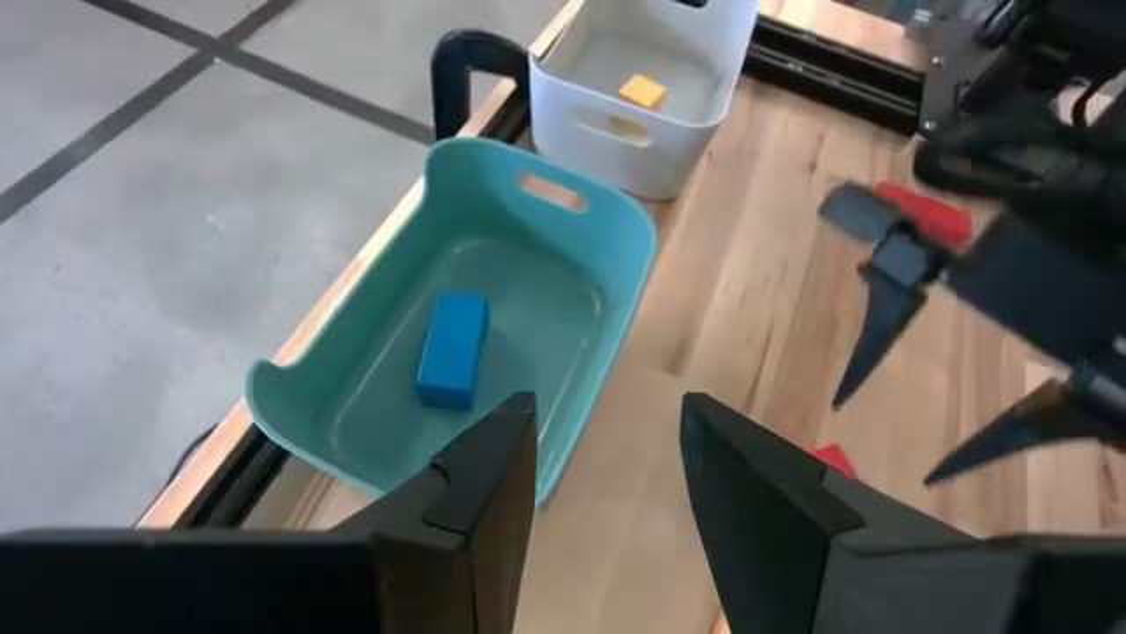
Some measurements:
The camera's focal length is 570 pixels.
### I need the width of the blue block at 453,347. (in millimetres) Just the number.
30

### I'd like the distance from the camera to the blue block at 453,347. (in millimetres) Just the number.
313

### Next: overall length of the blue block at 453,347. (in millimetres) Just the number.
65

